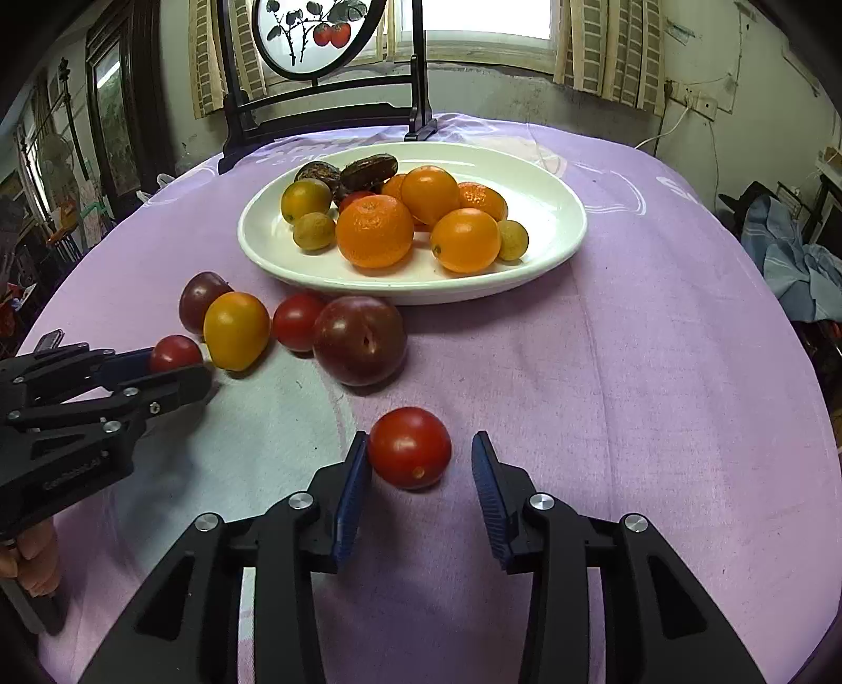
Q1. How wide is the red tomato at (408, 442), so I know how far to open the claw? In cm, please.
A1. Just about 2.9 cm.

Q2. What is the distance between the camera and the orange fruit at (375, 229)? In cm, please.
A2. Somewhere near 16.4 cm.

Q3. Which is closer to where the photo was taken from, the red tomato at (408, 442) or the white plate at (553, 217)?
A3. Looks like the red tomato.

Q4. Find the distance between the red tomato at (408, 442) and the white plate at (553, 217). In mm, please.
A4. It comes to 206 mm.

